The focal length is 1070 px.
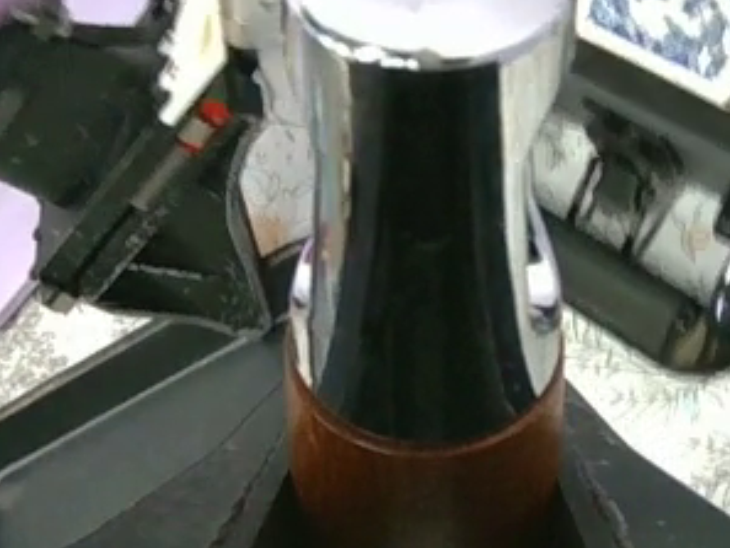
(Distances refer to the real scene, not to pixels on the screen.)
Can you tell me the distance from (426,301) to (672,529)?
2.9 centimetres

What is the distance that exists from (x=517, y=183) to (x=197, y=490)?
0.144 feet

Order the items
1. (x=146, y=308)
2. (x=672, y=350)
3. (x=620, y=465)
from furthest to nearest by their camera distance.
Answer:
1. (x=146, y=308)
2. (x=672, y=350)
3. (x=620, y=465)

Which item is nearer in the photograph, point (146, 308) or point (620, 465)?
point (620, 465)

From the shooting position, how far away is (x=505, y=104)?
6.8cm

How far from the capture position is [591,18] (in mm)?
341

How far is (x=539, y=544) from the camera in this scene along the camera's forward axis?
0.10m

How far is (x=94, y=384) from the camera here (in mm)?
452

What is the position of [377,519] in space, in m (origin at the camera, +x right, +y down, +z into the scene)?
(0.001, 0.022, 0.097)

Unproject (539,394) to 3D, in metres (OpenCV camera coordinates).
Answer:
(0.015, 0.010, 0.090)

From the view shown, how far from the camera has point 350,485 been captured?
96 millimetres

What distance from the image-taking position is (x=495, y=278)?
7.9cm

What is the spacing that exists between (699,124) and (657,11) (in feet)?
0.12

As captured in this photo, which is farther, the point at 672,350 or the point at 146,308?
the point at 146,308

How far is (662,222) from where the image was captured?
373 mm

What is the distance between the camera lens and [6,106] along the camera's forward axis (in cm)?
32.4

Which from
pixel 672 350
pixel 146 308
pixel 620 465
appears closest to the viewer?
pixel 620 465

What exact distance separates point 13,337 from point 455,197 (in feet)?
1.53

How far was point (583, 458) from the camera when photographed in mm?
104

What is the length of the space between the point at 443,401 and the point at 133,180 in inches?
10.44

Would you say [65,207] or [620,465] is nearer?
[620,465]

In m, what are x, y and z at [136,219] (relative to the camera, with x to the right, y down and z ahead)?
(-0.074, -0.018, 0.355)
